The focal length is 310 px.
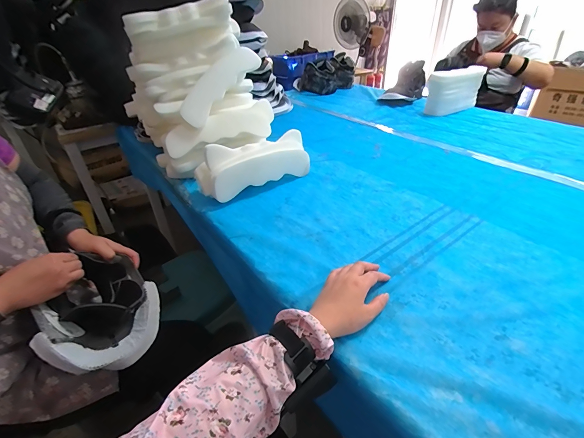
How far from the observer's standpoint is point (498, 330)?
0.409 meters

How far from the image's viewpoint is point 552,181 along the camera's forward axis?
0.730 meters

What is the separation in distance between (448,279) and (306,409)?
2.688 feet

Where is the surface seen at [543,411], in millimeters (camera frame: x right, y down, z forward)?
(265, 202, 326)

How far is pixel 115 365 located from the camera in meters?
0.538

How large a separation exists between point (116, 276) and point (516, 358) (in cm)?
74.1

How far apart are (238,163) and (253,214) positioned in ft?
0.417

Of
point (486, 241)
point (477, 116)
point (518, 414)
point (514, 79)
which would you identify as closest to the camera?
point (518, 414)

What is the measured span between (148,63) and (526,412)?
3.423 ft

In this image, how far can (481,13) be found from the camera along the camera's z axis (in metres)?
1.467

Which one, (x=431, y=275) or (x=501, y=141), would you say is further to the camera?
(x=501, y=141)

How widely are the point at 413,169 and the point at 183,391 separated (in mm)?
715

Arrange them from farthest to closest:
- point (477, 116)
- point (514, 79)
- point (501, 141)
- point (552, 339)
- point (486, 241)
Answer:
point (514, 79) → point (477, 116) → point (501, 141) → point (486, 241) → point (552, 339)

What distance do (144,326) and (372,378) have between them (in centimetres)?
43.6

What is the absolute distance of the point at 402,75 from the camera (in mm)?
1304

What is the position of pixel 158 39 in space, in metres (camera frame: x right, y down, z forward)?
(-0.351, -0.473, 0.814)

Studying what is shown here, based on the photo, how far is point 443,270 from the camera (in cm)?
50.4

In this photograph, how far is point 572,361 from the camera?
0.372m

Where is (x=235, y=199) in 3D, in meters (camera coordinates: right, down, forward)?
(-0.130, -0.046, 0.715)

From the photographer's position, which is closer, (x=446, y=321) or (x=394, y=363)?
(x=394, y=363)

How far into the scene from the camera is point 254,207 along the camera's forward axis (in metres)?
0.700

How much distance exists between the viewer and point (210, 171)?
69.8 centimetres

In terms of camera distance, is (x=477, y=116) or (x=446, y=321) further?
(x=477, y=116)
